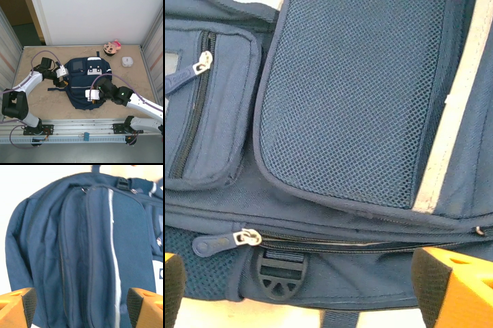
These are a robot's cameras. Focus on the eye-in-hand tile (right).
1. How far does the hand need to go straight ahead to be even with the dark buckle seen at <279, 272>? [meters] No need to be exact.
Approximately 0.05 m.
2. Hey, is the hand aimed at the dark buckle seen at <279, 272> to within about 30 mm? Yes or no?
No.
